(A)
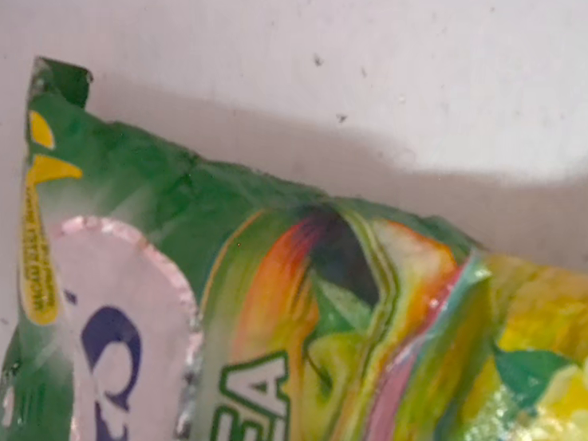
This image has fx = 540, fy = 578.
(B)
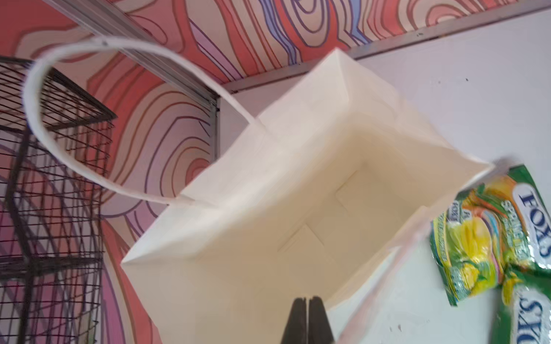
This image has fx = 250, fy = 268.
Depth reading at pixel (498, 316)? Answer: Around 27.5 cm.
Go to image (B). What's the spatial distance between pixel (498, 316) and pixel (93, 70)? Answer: Around 62.6 cm.
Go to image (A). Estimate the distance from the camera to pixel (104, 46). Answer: Around 10.5 cm.
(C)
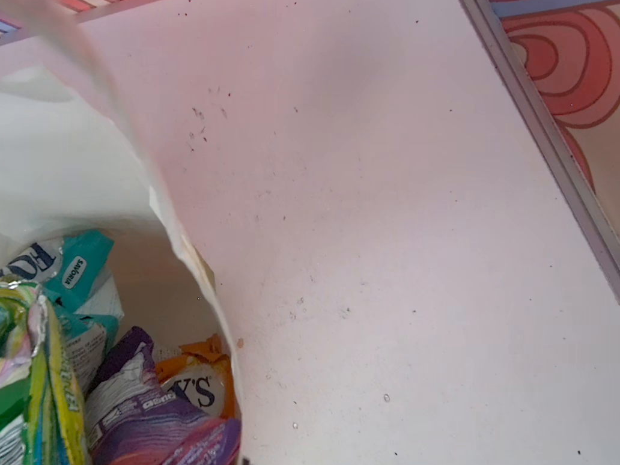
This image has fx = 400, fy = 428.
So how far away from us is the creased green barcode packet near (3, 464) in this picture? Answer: Around 12.1 cm.
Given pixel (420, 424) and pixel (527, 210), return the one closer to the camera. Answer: Pixel (420, 424).
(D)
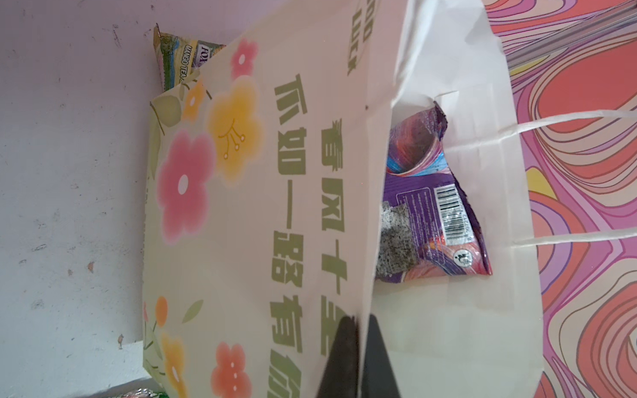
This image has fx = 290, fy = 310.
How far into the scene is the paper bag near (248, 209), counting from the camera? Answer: Around 14.1 cm.
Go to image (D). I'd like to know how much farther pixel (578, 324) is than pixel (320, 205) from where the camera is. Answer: Around 53.3 cm.
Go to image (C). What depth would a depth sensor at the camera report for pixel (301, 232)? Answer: Around 38.2 cm.
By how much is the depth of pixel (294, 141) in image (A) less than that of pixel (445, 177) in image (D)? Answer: 6.3 cm.
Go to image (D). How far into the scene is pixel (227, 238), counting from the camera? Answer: Around 15.5 cm.
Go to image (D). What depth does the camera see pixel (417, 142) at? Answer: Around 19.2 cm.
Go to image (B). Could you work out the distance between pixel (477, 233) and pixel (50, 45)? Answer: Around 57.7 cm.
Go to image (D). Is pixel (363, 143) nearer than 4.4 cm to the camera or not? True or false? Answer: False.
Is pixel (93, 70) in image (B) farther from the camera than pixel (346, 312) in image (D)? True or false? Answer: True.
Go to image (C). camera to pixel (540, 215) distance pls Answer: Around 41.2 cm.
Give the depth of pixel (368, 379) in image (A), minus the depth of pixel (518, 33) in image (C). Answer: -44.3 cm.
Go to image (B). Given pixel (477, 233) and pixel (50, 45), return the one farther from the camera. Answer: Pixel (50, 45).
